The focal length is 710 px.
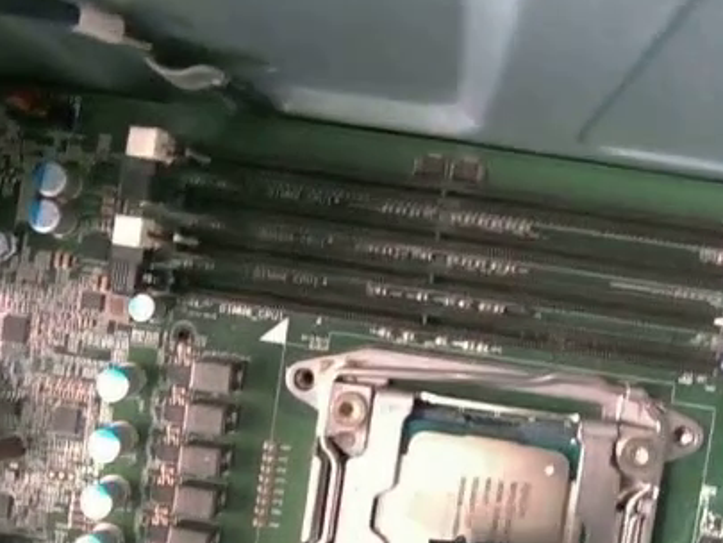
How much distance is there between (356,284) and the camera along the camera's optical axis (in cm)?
17.7

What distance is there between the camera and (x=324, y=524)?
173 mm

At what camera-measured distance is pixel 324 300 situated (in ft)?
0.58

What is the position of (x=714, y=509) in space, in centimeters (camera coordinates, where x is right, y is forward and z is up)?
(8.8, 16.6, -5.9)

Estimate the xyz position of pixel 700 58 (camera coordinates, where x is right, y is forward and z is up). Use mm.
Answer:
(51, 102, 32)

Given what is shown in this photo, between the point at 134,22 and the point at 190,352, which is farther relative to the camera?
the point at 190,352

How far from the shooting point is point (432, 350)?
6.90 inches

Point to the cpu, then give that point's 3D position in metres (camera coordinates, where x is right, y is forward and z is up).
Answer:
(486,479), at (0.030, 0.165, -0.050)

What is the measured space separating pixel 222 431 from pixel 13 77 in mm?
102

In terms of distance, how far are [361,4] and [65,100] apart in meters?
0.11

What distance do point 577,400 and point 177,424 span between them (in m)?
0.10

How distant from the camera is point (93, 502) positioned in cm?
17.5

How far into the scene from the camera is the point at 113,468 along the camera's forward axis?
0.604ft

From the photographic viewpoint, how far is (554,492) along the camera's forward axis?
0.535 ft

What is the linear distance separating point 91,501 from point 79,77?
0.338ft

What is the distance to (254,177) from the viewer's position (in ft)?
0.59

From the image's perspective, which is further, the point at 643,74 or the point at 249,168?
the point at 249,168

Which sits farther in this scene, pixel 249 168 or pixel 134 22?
pixel 249 168
